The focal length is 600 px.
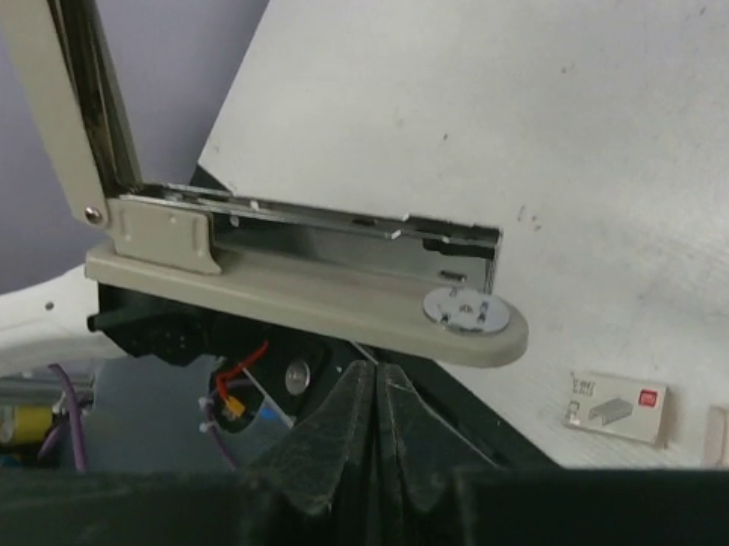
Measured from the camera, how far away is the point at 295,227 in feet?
0.647

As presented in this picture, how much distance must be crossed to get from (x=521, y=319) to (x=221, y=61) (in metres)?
0.651

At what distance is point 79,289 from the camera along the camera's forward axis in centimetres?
45.0

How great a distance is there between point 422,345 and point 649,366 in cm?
19.2

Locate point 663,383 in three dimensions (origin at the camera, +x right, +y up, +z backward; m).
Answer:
(0.160, -0.059, -0.309)

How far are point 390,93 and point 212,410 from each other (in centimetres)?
34.1

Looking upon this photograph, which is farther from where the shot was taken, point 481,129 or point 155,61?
point 155,61

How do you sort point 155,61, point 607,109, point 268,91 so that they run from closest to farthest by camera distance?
point 607,109 < point 268,91 < point 155,61

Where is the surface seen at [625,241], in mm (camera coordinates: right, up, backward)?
(152, 19, -341)

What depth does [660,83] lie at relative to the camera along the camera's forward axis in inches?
13.67

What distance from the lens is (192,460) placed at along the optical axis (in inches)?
23.28

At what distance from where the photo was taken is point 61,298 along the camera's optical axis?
17.65 inches

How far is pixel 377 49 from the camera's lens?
532 millimetres

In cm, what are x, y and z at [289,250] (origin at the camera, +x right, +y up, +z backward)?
(-2.5, 0.8, -20.6)

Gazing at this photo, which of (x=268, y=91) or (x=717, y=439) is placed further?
(x=268, y=91)

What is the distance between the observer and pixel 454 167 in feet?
1.450

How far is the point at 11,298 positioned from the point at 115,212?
30.9 cm

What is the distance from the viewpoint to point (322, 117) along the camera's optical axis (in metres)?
0.566

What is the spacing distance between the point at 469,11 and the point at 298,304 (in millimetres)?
360

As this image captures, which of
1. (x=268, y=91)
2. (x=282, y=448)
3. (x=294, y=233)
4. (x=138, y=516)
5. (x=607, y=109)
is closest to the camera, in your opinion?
(x=138, y=516)

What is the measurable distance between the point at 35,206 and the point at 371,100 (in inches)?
16.60

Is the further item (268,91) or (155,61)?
(155,61)

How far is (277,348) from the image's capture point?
0.526 metres
